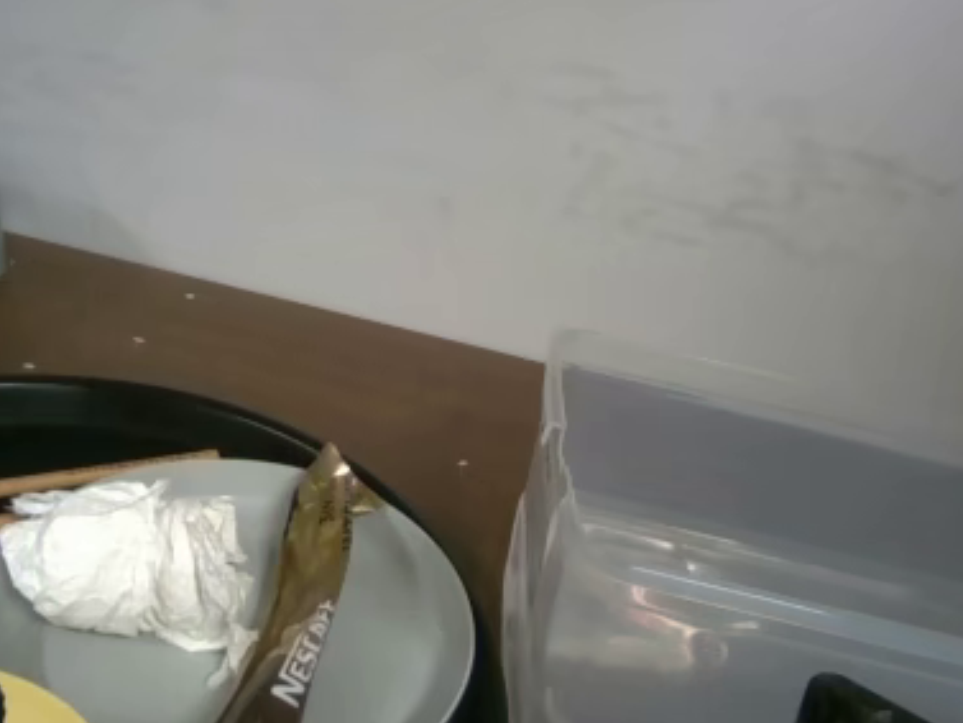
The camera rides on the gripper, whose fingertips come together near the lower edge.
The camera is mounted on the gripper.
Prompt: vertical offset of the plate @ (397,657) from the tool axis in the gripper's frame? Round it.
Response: In the gripper's frame, the vertical correction needed to align with the plate @ (397,657) is 0.15 meters down.

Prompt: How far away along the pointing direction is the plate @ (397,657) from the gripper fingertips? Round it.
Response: The remaining forward travel before the fingers are even with the plate @ (397,657) is 0.18 meters.

